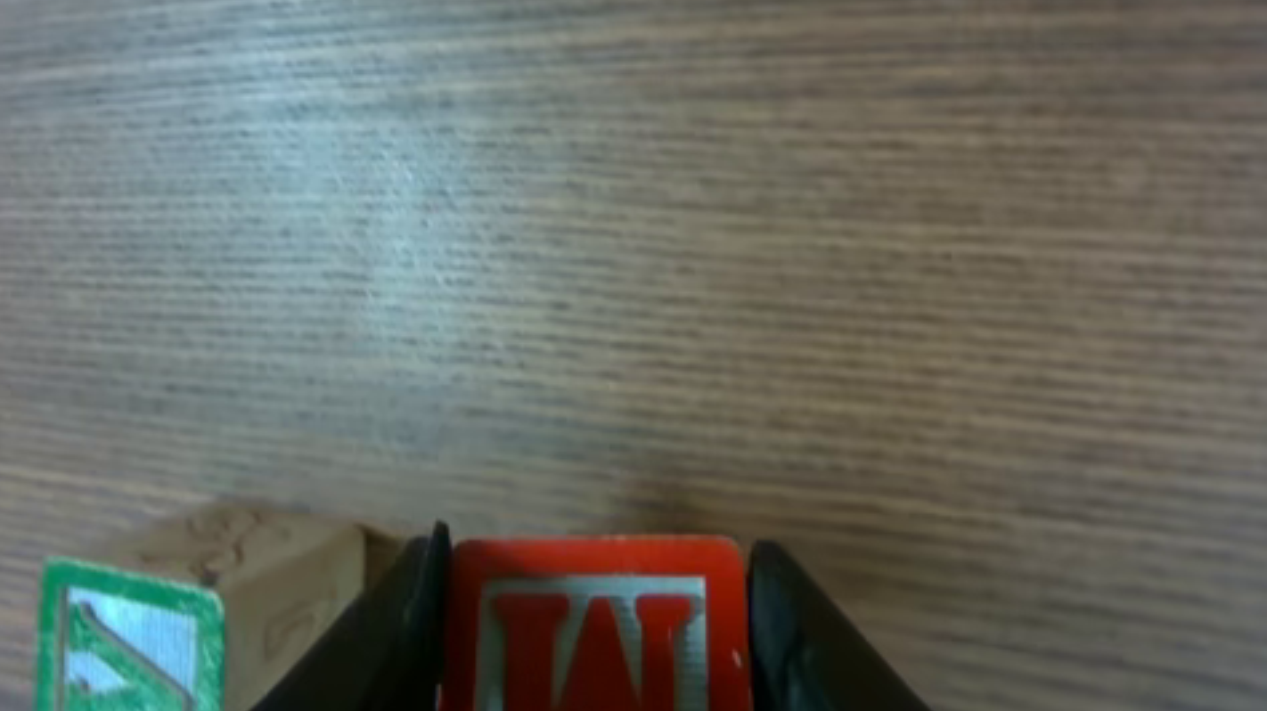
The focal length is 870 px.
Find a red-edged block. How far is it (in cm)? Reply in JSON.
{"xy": [594, 618], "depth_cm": 8.4}
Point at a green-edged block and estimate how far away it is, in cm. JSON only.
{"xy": [132, 626], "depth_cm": 10.6}
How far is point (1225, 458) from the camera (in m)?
0.097
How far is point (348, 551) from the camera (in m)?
0.126
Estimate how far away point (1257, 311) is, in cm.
9.6
